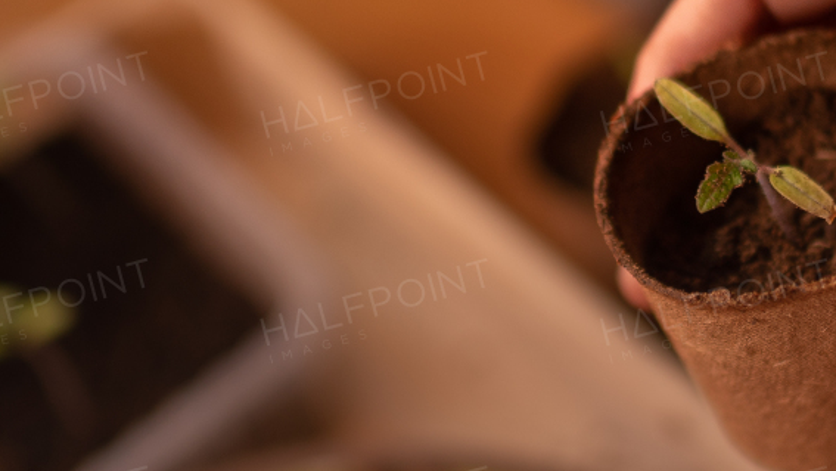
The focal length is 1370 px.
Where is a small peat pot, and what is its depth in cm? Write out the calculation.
Location: (786, 266)
Edge pixels: (798, 31), (798, 470)
Apparent size = 470 − 31 = 439 px
True size ≈ 7.2 cm
Depth = focal length × true size ÷ apparent size = 1370 × 7.2 ÷ 439 = 22.5 cm
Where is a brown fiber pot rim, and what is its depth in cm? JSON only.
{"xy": [814, 285], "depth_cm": 19.4}
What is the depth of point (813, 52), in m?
0.229
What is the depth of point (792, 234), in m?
0.221
